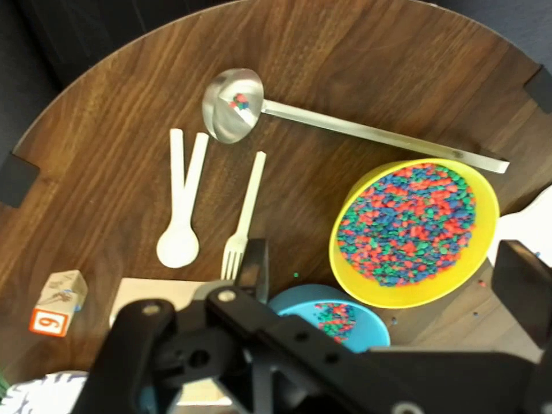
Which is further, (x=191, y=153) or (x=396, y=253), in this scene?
(x=396, y=253)

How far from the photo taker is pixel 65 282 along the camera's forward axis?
44.0 cm

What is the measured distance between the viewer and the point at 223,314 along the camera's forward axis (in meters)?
0.108

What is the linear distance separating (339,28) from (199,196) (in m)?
0.208

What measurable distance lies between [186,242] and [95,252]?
0.095 meters

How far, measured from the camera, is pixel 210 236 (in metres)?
0.458

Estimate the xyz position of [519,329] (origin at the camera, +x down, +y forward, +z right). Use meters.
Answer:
(0.182, 0.605, 0.360)

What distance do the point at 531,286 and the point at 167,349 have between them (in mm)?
111

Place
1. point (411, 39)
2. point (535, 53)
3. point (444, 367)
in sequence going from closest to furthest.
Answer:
point (444, 367)
point (411, 39)
point (535, 53)

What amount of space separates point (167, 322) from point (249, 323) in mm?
20

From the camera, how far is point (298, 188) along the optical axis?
0.443m

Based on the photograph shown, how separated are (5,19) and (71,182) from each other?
867 millimetres

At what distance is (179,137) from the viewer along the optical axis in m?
0.398

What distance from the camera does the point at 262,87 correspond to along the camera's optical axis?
1.235ft

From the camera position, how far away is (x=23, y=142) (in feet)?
1.270

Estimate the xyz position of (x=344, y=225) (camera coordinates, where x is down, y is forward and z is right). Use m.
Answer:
(0.019, 0.425, 0.070)

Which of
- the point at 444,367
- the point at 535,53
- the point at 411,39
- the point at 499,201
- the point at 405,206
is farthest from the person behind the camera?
the point at 535,53

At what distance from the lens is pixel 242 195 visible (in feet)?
1.436

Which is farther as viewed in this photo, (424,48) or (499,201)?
(499,201)

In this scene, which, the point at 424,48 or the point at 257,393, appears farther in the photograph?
the point at 424,48

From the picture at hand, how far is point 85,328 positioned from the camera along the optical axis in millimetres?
497

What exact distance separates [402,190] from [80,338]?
1.316ft

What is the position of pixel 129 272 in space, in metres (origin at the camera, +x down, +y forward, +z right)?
(0.071, 0.467, -0.158)
